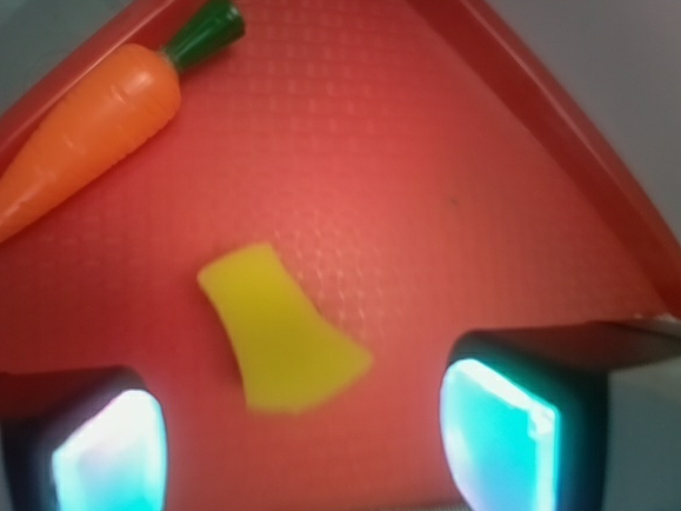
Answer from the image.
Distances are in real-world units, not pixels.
how far away is the spot at pixel [611, 11] from the spot at pixel [133, 131]
Reply in plain English.
That's roughly 11 in.
depth of the spot at pixel [346, 450]
Reply in plain English.
It's 6 in away.
I want to know how far the spot at pixel [611, 11] is from the camera. Reply in plain English.
It's about 9 in away.
Is the spot at pixel [49, 322] more distant from the camera than 3 in?
yes
Find the distance between the spot at pixel [105, 70] and the spot at pixel [346, 450]. Reply in plain English.
Around 6 in.
Say the depth of the spot at pixel [406, 12]. Reply in plain English.
7 in from the camera.
Distance, the spot at pixel [406, 12] to the spot at pixel [57, 97]? Reply in plain English.
It's about 6 in.
How far is the spot at pixel [57, 97] from where the picture was taken? Reply in plain English.
It's 5 in away.
